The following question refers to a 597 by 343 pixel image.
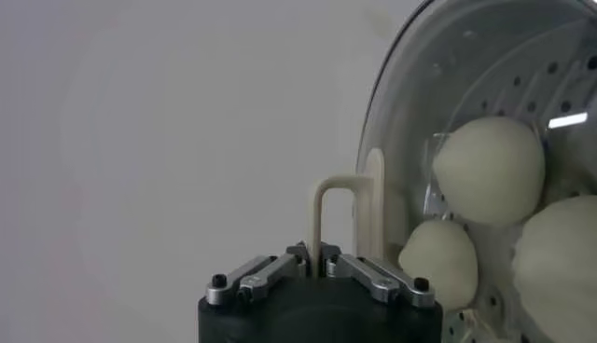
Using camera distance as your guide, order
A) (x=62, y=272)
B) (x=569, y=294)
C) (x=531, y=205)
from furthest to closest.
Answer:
(x=62, y=272)
(x=531, y=205)
(x=569, y=294)

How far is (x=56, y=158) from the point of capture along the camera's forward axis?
19.15 inches

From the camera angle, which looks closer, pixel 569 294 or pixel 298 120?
pixel 569 294

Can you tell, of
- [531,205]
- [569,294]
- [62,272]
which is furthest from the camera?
[62,272]

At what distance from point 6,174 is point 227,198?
34.7cm

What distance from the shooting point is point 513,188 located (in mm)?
179

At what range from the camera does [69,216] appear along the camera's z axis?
0.481 m

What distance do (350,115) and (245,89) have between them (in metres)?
0.177

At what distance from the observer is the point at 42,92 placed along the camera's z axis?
1.616ft

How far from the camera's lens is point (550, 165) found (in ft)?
0.606

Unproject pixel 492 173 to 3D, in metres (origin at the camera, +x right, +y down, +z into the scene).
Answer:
(0.115, 0.001, 0.182)

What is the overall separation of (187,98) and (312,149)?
8.72 inches

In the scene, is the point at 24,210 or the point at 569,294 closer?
the point at 569,294

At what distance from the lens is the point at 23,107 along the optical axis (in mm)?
489

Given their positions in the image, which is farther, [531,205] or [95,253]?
[95,253]

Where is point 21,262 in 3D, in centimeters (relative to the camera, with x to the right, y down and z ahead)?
(-43.1, 13.9, 47.1)

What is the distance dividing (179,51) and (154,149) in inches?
6.58

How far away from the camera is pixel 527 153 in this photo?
0.178 m

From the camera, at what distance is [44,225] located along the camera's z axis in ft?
1.567

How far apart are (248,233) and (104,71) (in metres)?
0.356

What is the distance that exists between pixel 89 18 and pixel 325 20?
1.289 ft

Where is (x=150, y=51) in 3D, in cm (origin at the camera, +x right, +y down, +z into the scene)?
(-24.7, -20.0, 50.5)

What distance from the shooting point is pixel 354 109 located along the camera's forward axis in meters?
0.506
